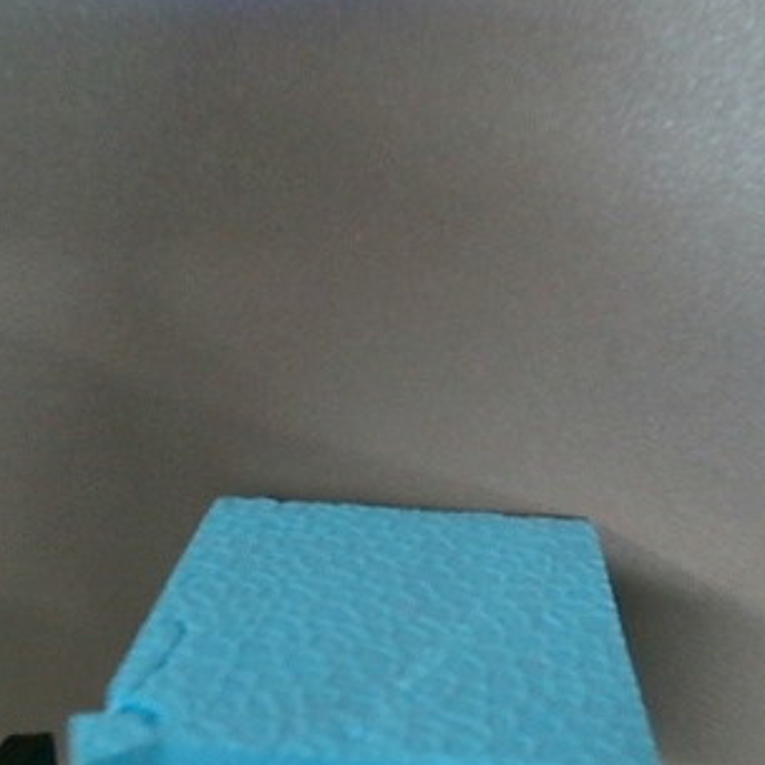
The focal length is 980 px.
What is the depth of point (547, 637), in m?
0.12
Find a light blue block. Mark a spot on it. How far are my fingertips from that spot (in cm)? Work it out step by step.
Where the fingertips would meet: at (322, 751), depth ≈ 16.4 cm
Light blue block: at (381, 723), depth ≈ 9.9 cm
Forward = object depth − fingertip depth = 9.9 − 16.4 = -6.5 cm
Right of the fingertips ≈ 1.0 cm
Down from the fingertips ≈ -2.7 cm
Total distance = √(forward² + right² + down²) = √((-6.5)² + 1.0² + (-2.7)²) = 7.1 cm
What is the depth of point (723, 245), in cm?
13.0
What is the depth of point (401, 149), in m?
0.13
